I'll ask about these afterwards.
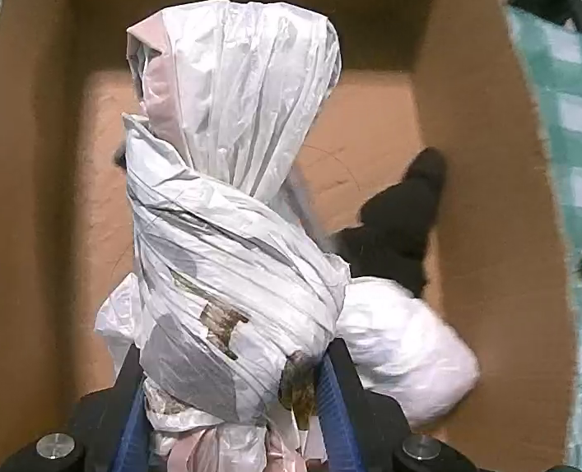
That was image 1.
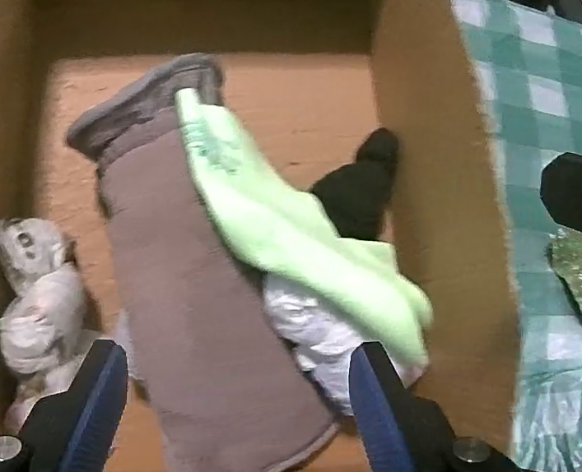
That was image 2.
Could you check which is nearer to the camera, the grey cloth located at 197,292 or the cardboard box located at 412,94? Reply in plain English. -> That would be the grey cloth.
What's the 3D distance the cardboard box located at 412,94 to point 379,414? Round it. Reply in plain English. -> ~20 centimetres
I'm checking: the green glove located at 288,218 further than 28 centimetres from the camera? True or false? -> false
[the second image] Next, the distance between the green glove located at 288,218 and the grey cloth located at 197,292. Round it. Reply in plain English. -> Straight line: 5 centimetres.
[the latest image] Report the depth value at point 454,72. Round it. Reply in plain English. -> About 21 centimetres from the camera.
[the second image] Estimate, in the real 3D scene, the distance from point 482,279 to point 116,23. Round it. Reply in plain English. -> Looks like 26 centimetres.
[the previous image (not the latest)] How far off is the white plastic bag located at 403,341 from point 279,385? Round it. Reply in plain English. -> roughly 12 centimetres
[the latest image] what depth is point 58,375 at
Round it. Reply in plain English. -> I'd say 21 centimetres.
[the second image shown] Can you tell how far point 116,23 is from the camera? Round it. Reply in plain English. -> About 29 centimetres.
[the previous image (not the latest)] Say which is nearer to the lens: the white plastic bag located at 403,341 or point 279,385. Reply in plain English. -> Point 279,385 is in front.
